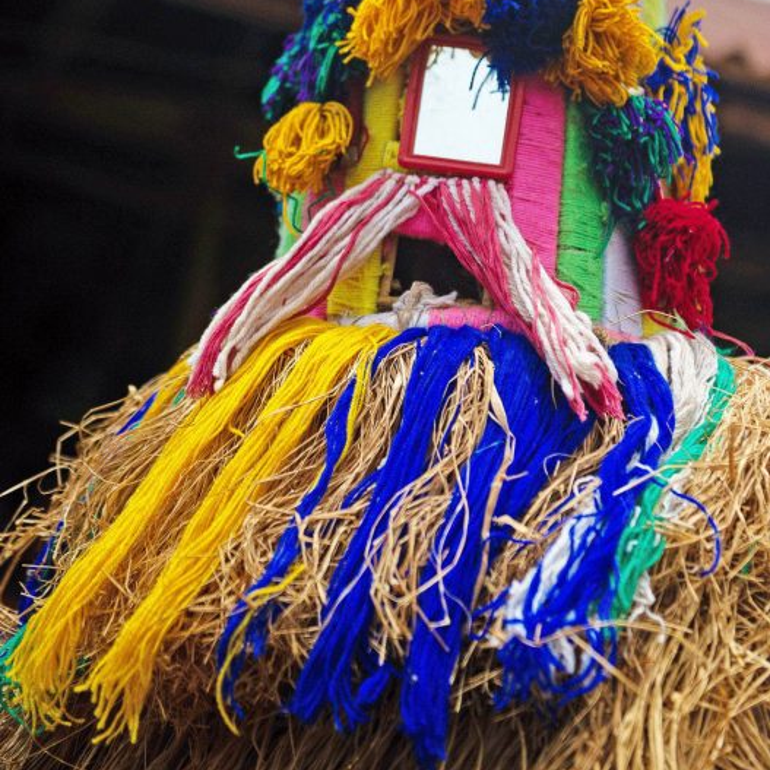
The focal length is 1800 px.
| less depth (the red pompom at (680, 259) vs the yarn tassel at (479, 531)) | the yarn tassel |
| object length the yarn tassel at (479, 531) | 246mm |
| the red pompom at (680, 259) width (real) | 62mm |
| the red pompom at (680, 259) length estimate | 87mm |
